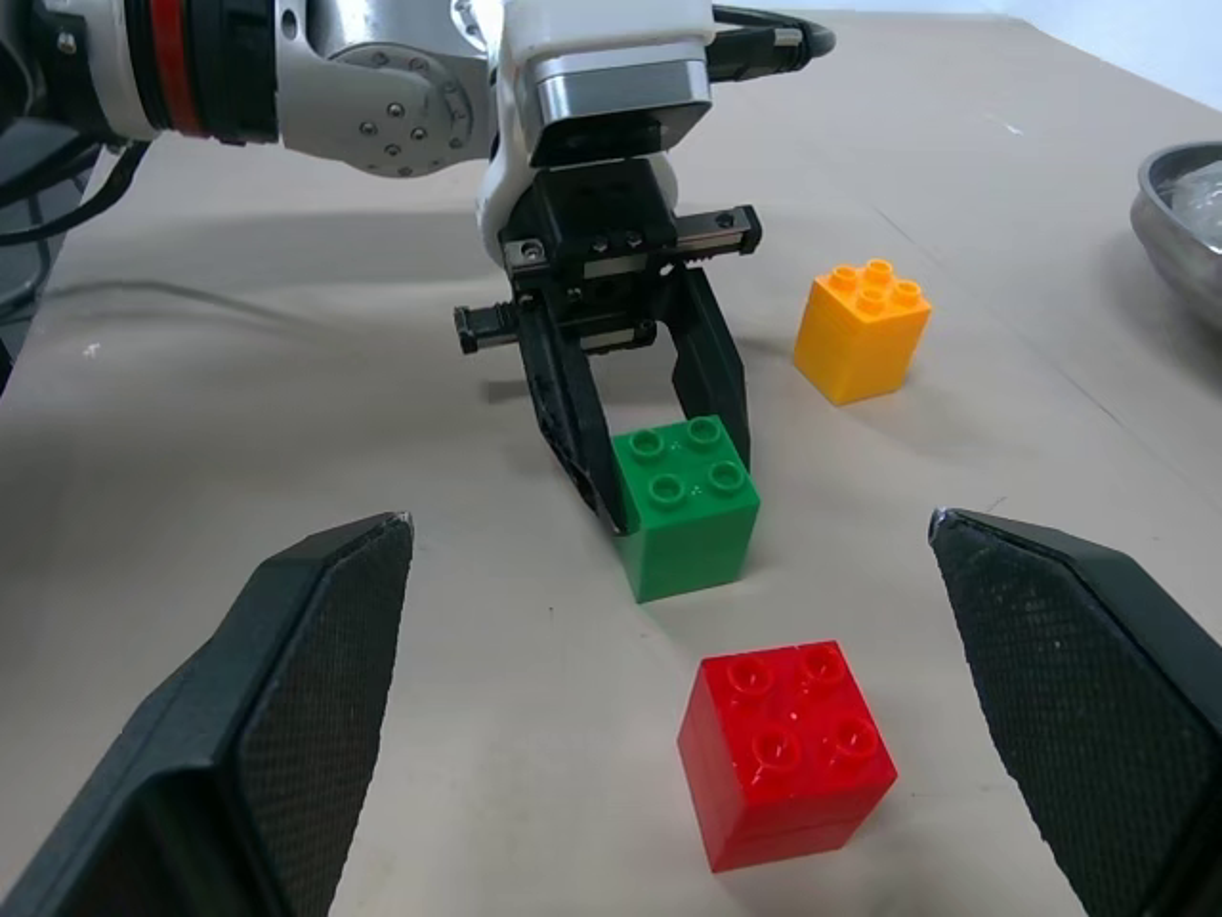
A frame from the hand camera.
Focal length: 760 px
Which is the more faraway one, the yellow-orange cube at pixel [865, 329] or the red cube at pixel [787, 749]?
yellow-orange cube
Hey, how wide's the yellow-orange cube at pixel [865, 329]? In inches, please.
1.6
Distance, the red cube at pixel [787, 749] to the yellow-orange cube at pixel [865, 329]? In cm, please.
15.6
